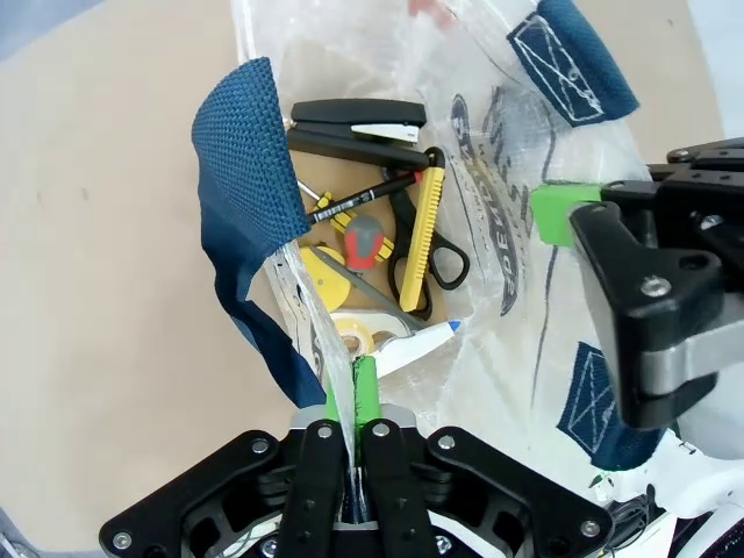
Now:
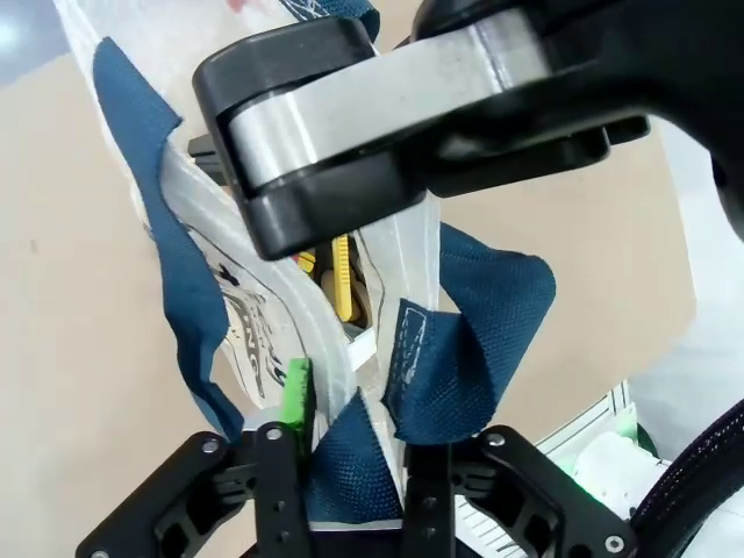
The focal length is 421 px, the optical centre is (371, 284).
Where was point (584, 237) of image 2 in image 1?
hidden
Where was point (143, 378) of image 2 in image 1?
[197, 327]
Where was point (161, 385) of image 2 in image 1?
[214, 335]
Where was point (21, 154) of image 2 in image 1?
[70, 100]
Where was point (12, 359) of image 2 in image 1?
[59, 307]
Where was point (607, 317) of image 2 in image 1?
hidden
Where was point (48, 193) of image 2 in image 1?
[100, 140]
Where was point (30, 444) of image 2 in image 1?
[76, 390]
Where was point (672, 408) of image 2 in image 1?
hidden
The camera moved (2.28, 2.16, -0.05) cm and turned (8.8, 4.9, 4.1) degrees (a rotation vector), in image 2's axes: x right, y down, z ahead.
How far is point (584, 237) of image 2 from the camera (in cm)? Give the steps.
Match in image 1: hidden, so can't triangulate
Depth by eye ≈ 47.5 cm
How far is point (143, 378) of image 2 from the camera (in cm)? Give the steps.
Match in image 1: (197, 327)
Lens distortion: too large to triangulate
Depth by eye ≈ 34.9 cm
